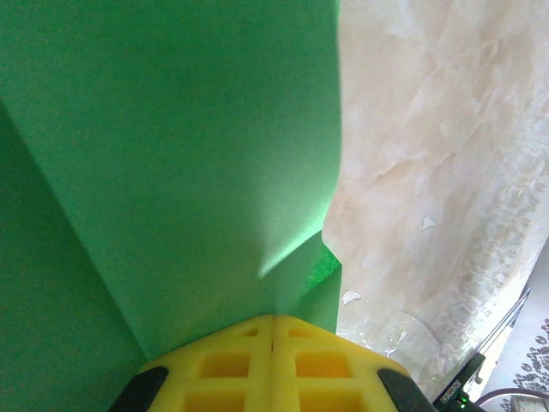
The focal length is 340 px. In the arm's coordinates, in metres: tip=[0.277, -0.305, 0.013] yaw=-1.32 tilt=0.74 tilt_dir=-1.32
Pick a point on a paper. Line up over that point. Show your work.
Paper: at (171, 154)
Spot straight below the gripper: (270, 330)
Gap right in the image ≈ -0.022 m
Gap up in the image ≈ 0.055 m
Image right, in the arm's axes = (cos(yaw), sin(yaw)) = (cos(-1.32), sin(-1.32)) = (0.248, -0.969)
Image up, in the arm's axes = (-sin(yaw), cos(yaw)) = (0.969, 0.248)
Move = gap right × image right + gap up × image up = -0.022 × (0.248, -0.969) + 0.055 × (0.969, 0.248) = (0.048, 0.035) m
Target = tip + move = (0.277, -0.305) + (0.048, 0.035) = (0.325, -0.270) m
Length of the move = √(0.048² + 0.035²) = 0.059 m
Lined up before moving (within 0.02 m)? 0.059 ≥ 0.02, so no
